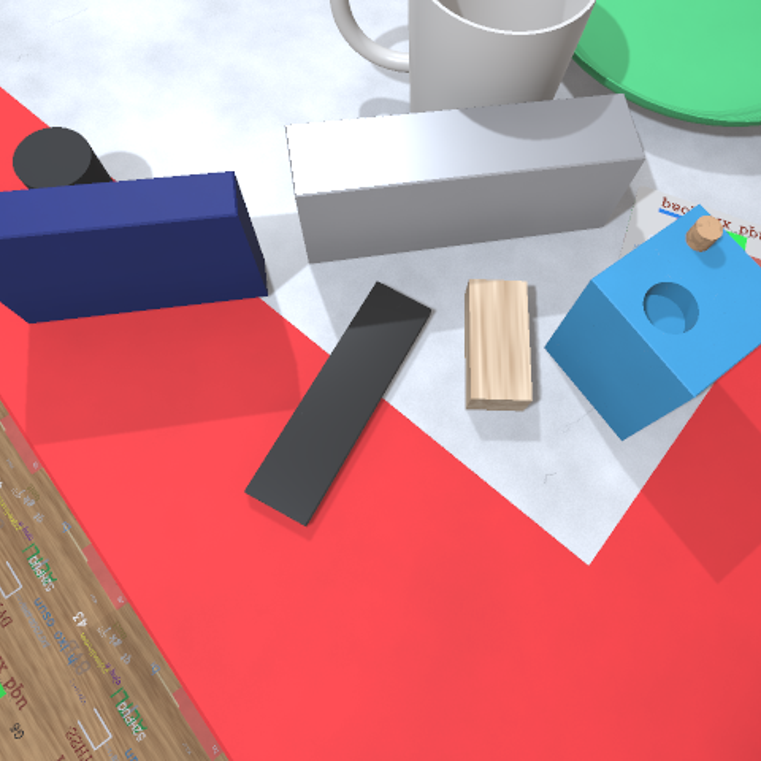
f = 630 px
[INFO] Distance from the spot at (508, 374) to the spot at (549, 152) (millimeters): 104 mm
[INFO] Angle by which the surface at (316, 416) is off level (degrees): 0°
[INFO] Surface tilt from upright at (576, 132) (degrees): 90°
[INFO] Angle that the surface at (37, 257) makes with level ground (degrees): 90°
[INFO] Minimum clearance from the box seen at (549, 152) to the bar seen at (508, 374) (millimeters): 29 mm
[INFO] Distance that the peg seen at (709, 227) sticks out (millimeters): 9 mm
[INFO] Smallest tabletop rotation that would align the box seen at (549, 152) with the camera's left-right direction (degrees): 9°
